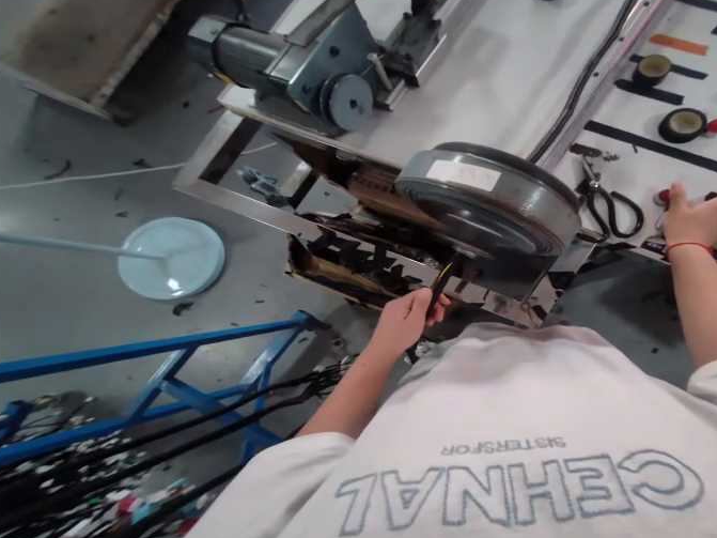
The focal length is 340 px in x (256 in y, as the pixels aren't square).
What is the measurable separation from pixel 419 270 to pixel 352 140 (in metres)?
0.29

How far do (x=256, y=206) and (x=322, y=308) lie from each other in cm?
98.8

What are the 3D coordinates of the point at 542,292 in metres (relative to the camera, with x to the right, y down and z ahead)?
(0.263, 0.044, 0.445)

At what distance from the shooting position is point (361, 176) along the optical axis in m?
0.78

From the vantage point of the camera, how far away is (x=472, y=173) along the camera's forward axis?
300mm

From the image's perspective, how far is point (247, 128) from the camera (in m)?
0.71

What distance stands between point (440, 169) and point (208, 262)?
1651 millimetres

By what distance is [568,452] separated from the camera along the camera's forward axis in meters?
0.16

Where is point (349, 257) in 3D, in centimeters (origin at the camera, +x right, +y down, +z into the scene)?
(-1.1, -2.5, 57.8)

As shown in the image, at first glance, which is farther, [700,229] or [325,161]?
[325,161]

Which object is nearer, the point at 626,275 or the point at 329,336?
the point at 626,275

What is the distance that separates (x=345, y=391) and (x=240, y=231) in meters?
1.48

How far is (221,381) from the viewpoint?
175.1 centimetres

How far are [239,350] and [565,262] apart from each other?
1667 mm

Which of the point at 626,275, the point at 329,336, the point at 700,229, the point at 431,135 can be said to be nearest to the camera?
the point at 700,229

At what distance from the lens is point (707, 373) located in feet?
0.71

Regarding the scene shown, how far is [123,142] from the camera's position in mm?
2084

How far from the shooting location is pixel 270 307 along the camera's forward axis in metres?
1.70

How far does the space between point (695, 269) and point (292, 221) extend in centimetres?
59.5

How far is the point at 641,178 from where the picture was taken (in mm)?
392

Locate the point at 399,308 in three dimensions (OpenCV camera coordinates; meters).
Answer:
(0.049, 0.063, 0.419)

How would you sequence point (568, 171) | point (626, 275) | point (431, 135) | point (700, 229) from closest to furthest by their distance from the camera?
point (700, 229)
point (568, 171)
point (431, 135)
point (626, 275)
